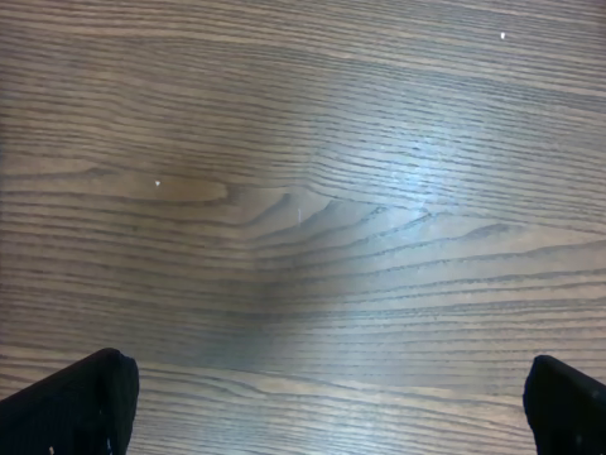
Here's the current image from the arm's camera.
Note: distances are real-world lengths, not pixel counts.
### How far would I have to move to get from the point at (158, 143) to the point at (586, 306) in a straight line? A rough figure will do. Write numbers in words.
three hundred five millimetres

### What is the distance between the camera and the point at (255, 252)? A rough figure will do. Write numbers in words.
two hundred sixty-nine millimetres

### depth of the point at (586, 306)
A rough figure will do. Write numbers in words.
two hundred sixty-nine millimetres

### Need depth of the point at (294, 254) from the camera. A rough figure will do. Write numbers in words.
two hundred sixty-eight millimetres

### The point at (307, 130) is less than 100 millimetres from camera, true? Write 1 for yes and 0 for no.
0

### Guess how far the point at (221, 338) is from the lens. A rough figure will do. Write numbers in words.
two hundred seventy-four millimetres

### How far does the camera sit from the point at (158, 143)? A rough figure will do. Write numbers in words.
two hundred sixty-three millimetres

